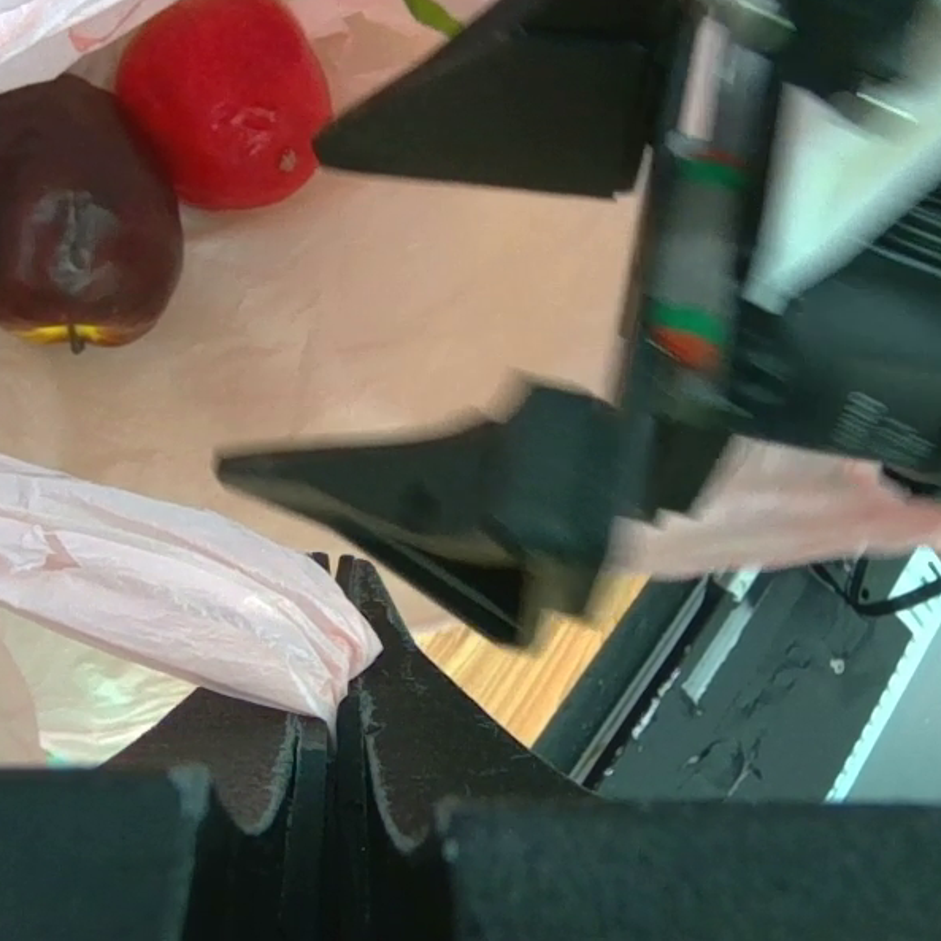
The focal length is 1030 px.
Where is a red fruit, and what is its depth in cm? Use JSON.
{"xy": [222, 91], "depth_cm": 33.7}
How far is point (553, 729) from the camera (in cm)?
45.9
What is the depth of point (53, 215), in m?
0.310
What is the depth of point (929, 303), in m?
0.154
